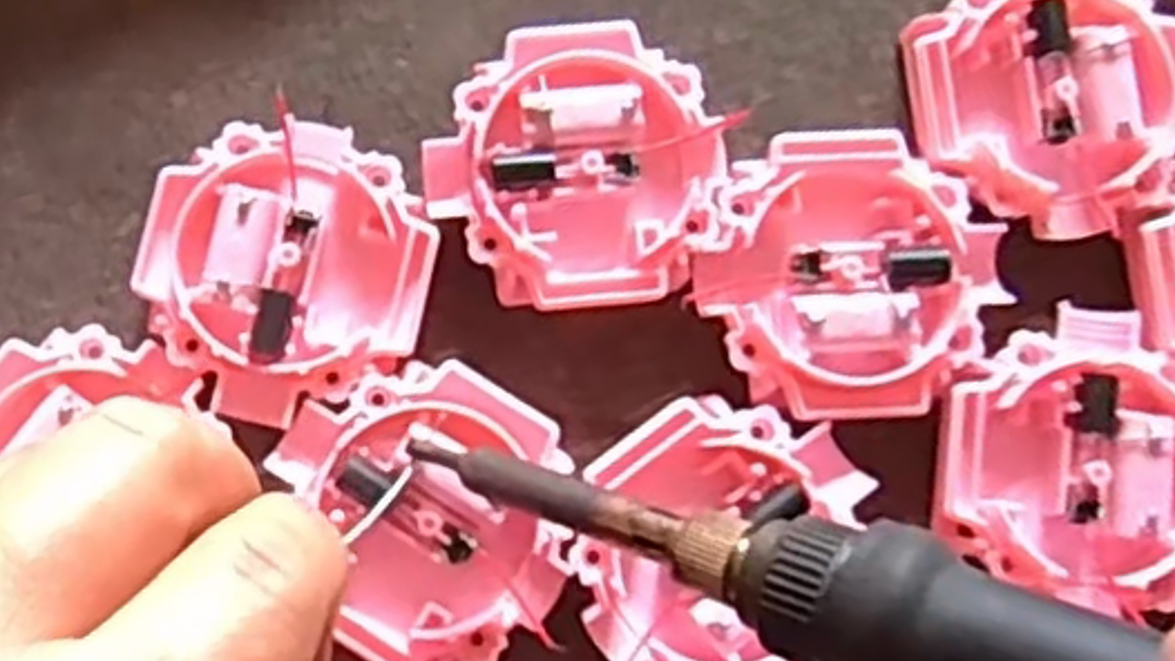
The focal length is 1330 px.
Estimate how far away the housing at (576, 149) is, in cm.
25.0
